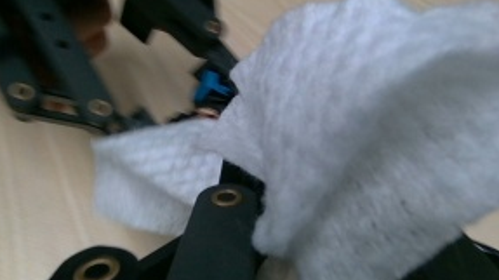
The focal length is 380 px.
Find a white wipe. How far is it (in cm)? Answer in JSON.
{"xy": [397, 133], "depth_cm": 6.1}
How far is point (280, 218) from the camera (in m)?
0.07
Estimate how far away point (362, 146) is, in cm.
6.3
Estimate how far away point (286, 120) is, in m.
0.07
